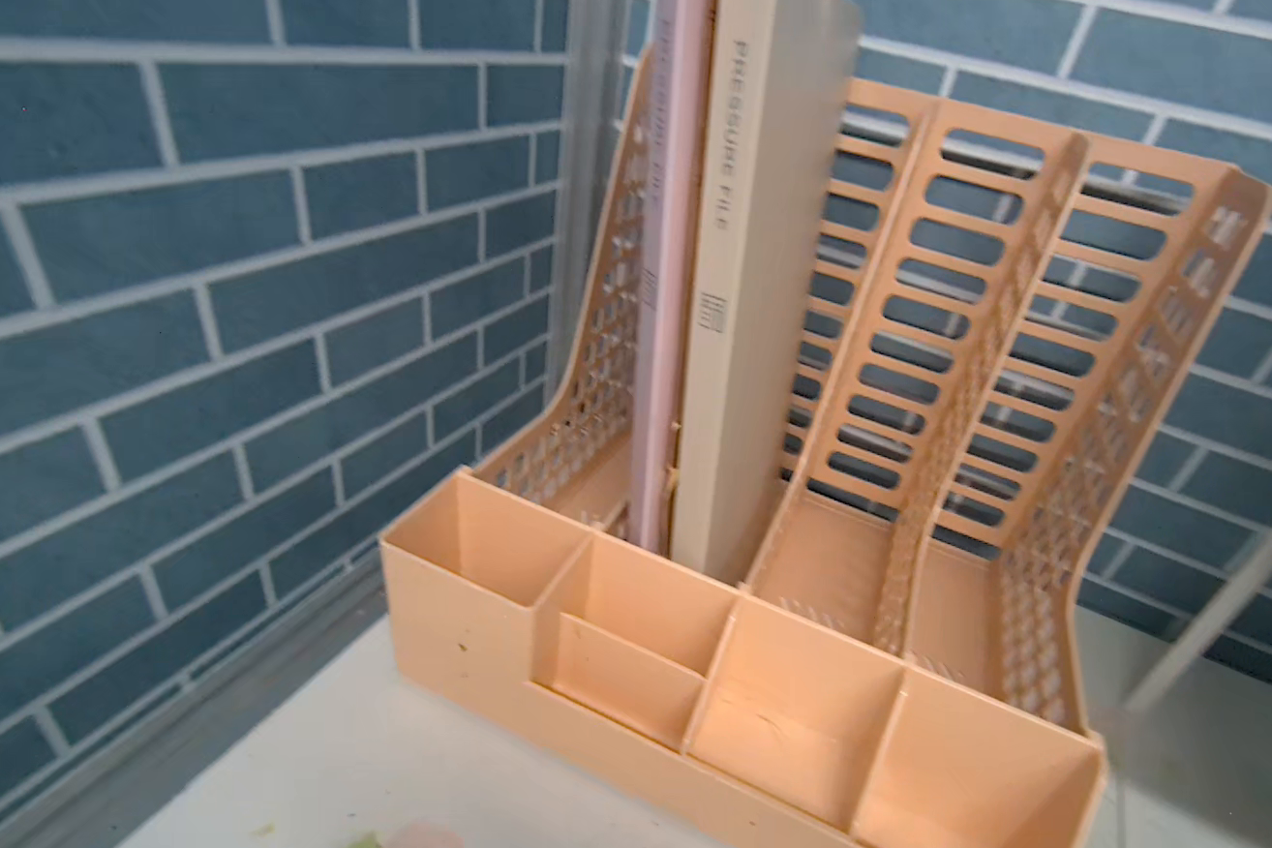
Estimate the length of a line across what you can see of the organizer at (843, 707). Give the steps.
Real span ≈ 41.4 cm
Opposite edges: (694, 824), (908, 91)
Span in pixels = √((908 − 694)² + (824 − 91)²) = 764 px
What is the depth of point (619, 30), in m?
0.49
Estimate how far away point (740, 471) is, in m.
0.35
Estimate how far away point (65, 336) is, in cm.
26.5
